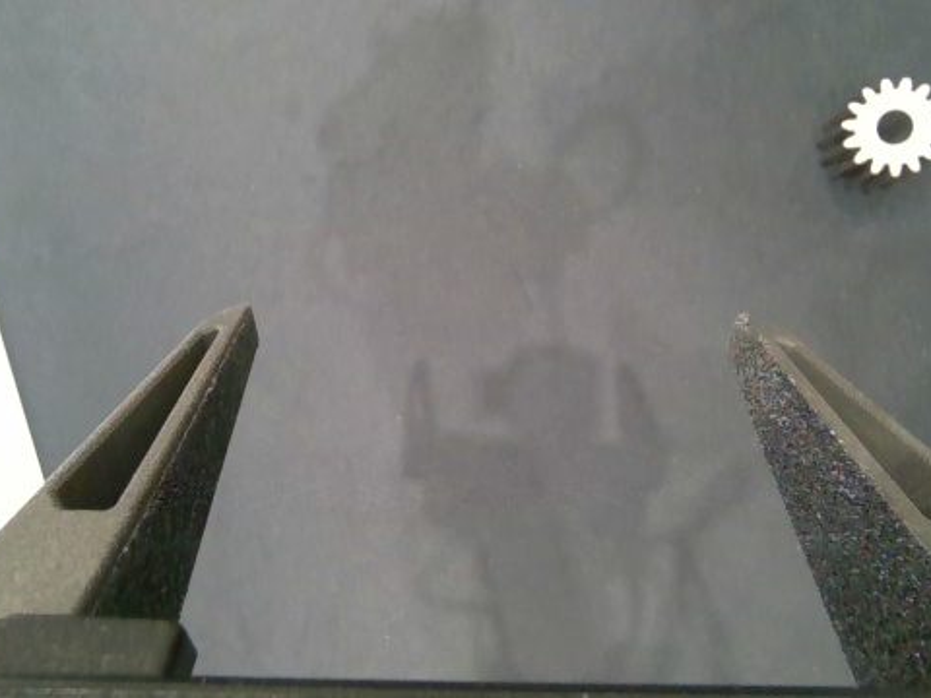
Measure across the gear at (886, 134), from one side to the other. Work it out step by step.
Physical size ~ 4.1 cm
Opposite edges: (852, 101), (920, 168)
Size in the image = sqrt((920 - 852)**2 + (168 - 101)**2) = 95 px
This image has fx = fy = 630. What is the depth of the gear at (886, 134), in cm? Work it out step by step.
Depth = focal length * physical size / size in the image = 630 * 4.1 / 95 = 27.2 cm
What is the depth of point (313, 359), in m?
0.337
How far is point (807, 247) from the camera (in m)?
0.298
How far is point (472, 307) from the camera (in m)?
0.324
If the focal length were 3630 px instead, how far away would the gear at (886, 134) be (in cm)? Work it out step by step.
Depth = focal length * physical size / size in the image = 3630 * 4.1 / 95 = 156.7 cm
